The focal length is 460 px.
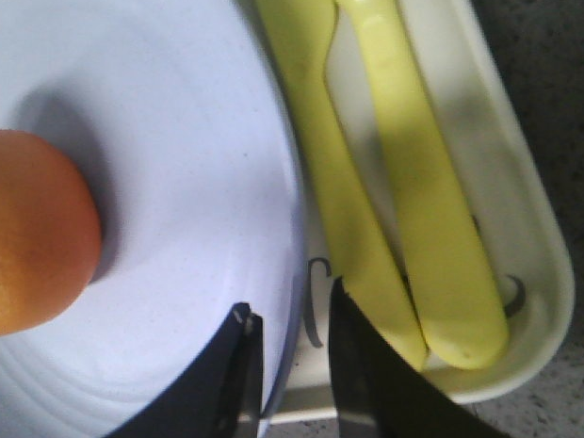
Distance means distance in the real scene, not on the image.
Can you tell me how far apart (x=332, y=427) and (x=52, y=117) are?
155mm

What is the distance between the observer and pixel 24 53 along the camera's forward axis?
0.594ft

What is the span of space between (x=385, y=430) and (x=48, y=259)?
0.382ft

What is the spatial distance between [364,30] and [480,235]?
6.2cm

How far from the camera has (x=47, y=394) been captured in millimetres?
207

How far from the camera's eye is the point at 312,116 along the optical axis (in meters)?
0.13

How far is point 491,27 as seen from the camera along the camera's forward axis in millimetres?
116

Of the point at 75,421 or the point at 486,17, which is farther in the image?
the point at 75,421

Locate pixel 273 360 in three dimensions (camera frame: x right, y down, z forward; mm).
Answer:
(-5, 41, 135)

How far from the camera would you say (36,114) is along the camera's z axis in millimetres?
184

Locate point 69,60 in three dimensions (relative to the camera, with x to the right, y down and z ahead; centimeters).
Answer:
(-8.2, -5.8, 17.0)

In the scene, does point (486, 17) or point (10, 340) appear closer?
point (486, 17)

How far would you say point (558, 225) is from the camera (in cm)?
11.9

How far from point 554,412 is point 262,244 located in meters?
0.09

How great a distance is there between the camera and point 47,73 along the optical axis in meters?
0.18

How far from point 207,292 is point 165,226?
0.090 feet

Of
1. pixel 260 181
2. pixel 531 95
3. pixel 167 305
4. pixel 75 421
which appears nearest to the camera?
pixel 531 95

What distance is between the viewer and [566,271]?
10.9cm

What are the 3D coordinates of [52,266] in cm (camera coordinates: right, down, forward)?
(-7.3, 1.4, 14.2)

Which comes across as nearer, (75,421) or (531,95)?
(531,95)

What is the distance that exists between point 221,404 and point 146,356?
0.12 meters

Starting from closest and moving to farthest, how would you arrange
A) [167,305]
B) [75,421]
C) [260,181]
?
[260,181]
[167,305]
[75,421]

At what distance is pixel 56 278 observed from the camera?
0.475ft
